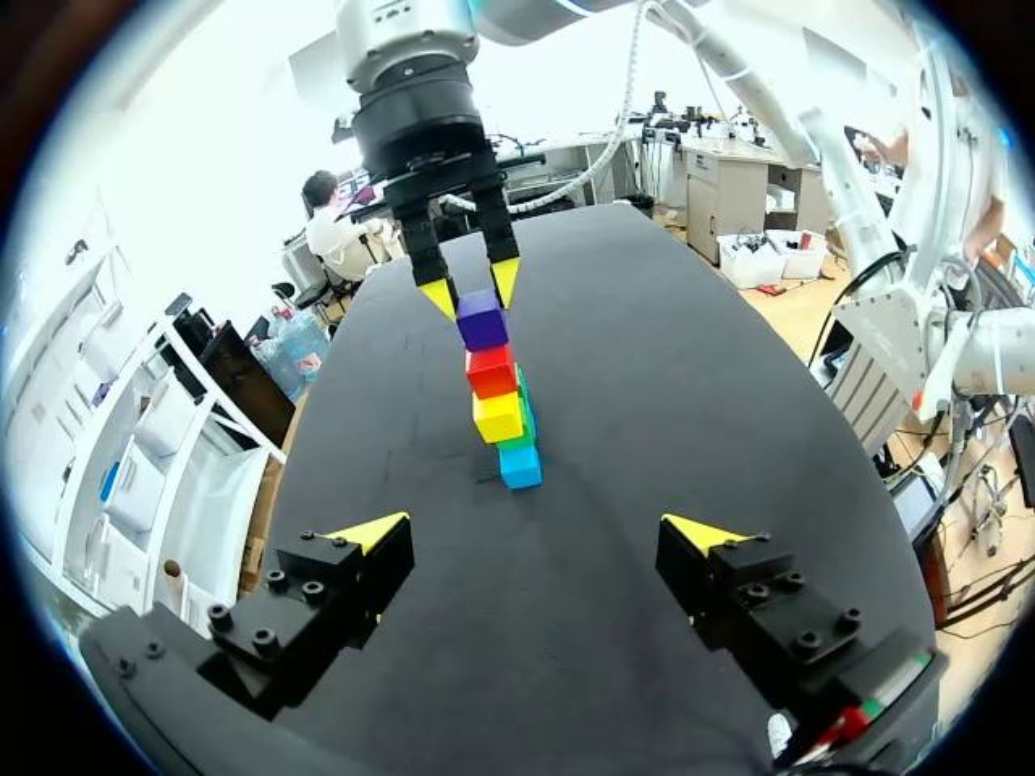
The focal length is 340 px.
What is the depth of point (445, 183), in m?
0.183
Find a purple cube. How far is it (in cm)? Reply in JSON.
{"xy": [479, 314], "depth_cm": 22.4}
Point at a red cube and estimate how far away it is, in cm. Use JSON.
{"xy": [490, 367], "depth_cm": 23.6}
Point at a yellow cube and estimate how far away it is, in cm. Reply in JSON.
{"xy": [497, 416], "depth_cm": 24.4}
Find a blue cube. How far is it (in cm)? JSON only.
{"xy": [519, 461], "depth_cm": 28.1}
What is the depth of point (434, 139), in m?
0.132
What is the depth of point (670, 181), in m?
2.146
